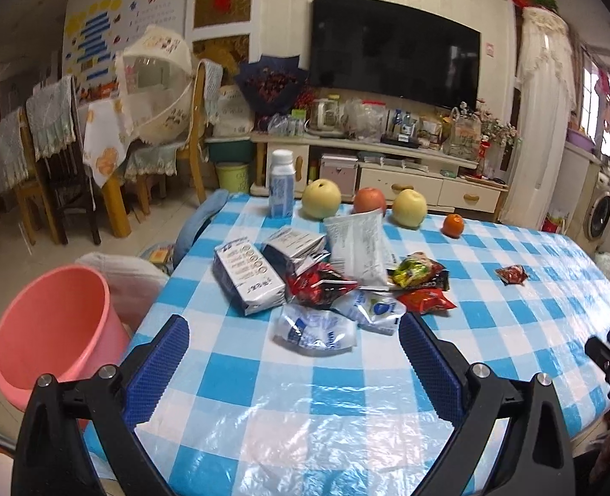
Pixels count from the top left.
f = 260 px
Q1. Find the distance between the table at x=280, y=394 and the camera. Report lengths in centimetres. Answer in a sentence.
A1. Seen from the camera, the table at x=280, y=394 lies at a depth of 22.7 centimetres.

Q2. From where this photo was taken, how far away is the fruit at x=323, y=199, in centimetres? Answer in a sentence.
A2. The depth at the fruit at x=323, y=199 is 51.0 centimetres.

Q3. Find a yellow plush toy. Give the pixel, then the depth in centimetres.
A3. I don't see the yellow plush toy anywhere in the frame.

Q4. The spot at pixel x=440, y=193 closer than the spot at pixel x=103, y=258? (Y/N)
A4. N

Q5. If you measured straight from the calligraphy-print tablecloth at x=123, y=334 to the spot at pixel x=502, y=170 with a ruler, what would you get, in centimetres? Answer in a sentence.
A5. There isn't a calligraphy-print tablecloth in this view.

